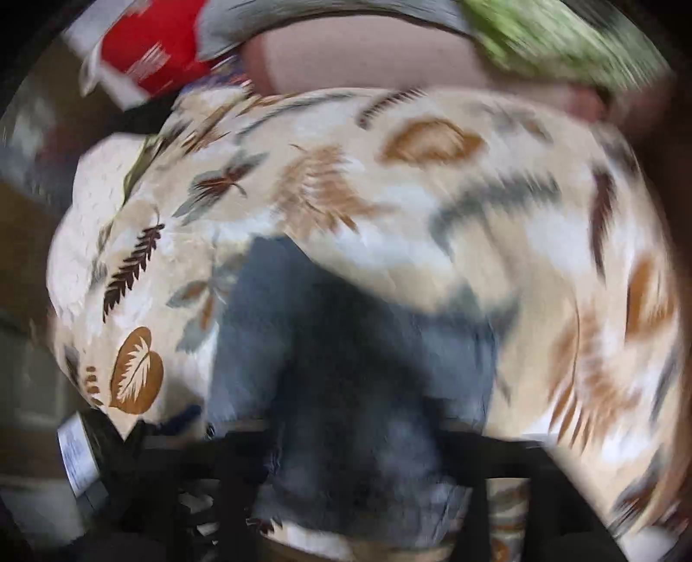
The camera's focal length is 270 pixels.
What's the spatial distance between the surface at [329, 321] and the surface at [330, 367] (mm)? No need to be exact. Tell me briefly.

Straight line: 33 mm.

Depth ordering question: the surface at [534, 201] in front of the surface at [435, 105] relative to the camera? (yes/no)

yes

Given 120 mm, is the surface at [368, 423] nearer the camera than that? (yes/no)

no

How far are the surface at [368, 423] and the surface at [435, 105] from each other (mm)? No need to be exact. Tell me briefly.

442 mm

